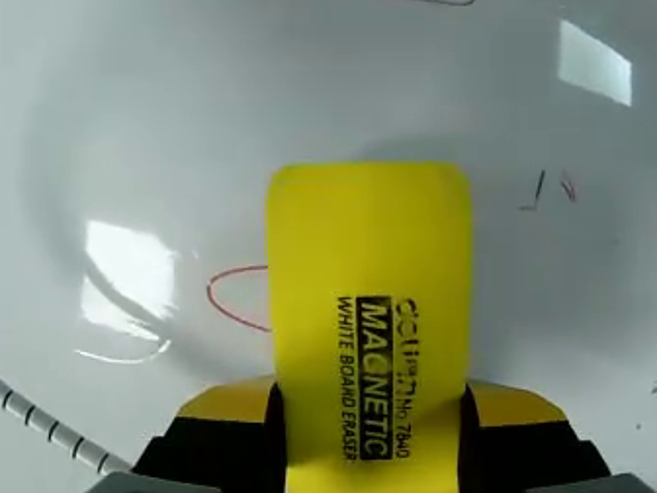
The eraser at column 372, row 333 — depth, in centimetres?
That's 8.8 centimetres.
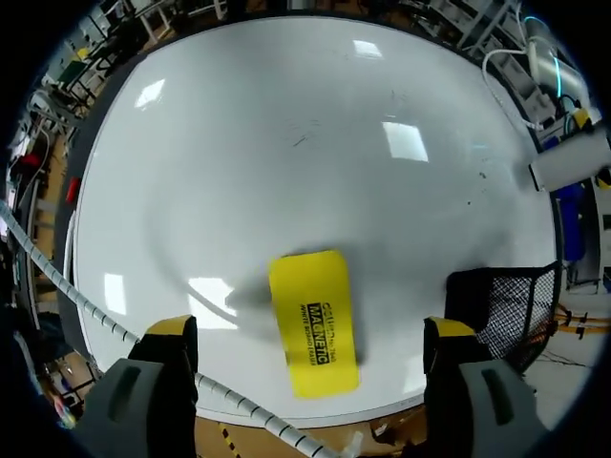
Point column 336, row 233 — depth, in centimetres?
That's 15.4 centimetres.
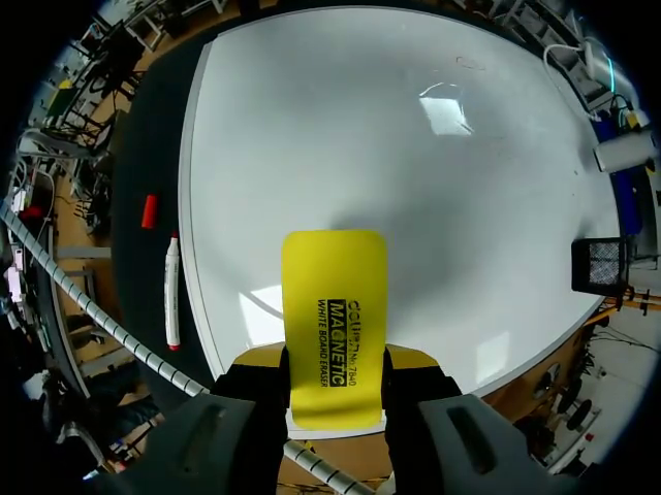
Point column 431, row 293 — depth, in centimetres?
That's 17.2 centimetres.
